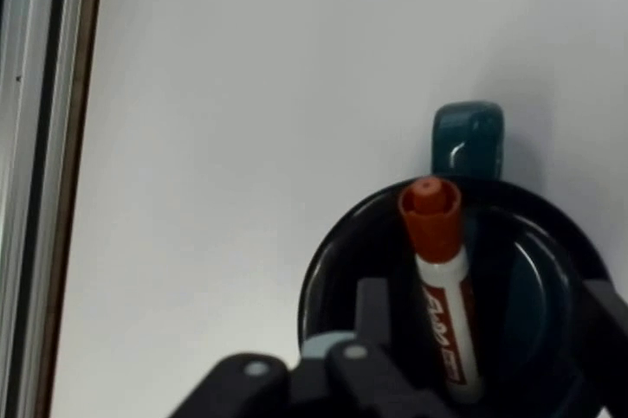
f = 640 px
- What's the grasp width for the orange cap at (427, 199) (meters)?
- Side to side, the width of the orange cap at (427, 199) is about 0.017 meters.
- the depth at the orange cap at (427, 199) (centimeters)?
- The z-distance from the camera to the orange cap at (427, 199) is 19.2 centimeters.
